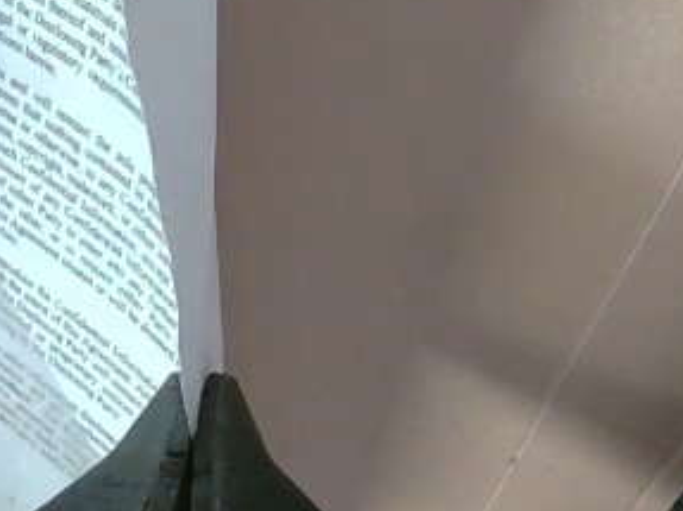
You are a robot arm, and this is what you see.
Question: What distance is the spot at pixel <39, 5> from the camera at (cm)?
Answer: 19.0

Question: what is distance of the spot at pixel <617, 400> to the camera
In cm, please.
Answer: 15.7

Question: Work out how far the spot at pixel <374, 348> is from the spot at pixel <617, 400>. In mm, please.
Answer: 44

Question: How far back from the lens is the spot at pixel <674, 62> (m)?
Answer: 0.137

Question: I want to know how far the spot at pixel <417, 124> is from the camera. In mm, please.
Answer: 158

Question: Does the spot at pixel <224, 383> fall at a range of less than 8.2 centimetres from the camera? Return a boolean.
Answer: false

